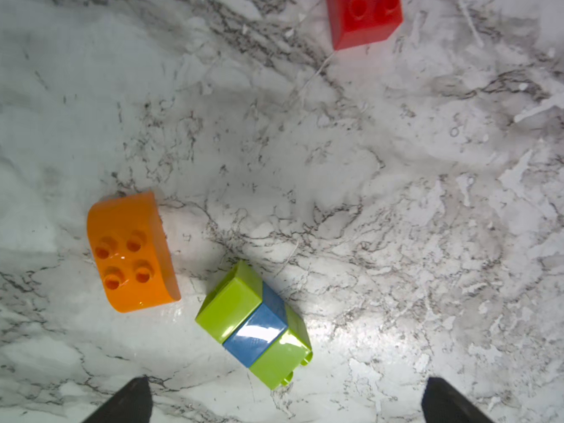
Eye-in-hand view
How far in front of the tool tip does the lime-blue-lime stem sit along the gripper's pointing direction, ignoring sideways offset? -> Looks like 4.6 centimetres.
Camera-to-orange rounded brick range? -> About 14.7 centimetres from the camera.
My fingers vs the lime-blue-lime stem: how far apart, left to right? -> Best guess: 1.4 centimetres to the left.
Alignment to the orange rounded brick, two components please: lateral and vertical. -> Translate 7.9 centimetres to the left and 1.2 centimetres up.
